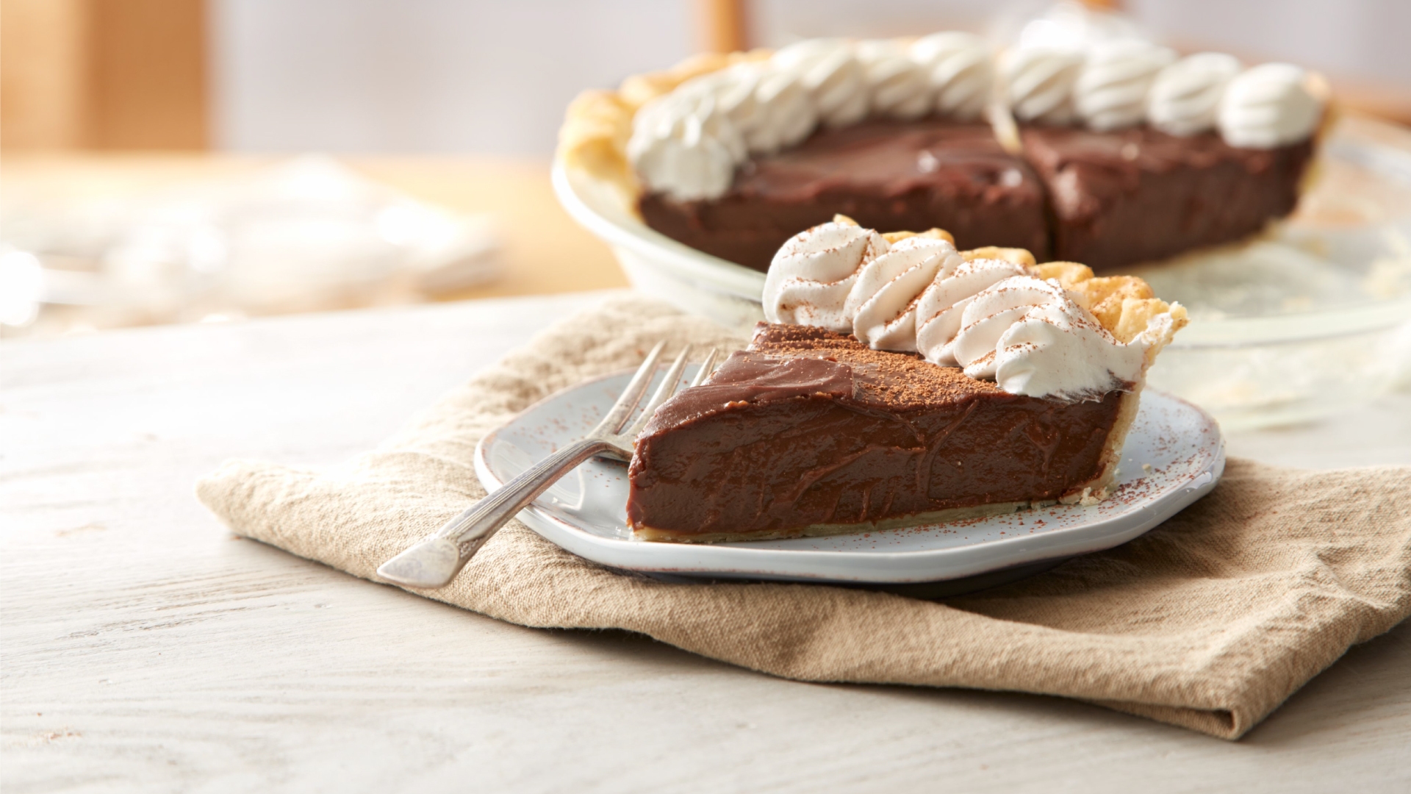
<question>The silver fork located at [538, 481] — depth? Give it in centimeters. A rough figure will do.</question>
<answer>42</answer>
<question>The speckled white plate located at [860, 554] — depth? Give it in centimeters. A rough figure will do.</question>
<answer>40</answer>
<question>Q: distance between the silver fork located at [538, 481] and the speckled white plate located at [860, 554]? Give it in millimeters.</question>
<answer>70</answer>
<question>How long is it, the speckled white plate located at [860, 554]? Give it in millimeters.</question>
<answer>154</answer>
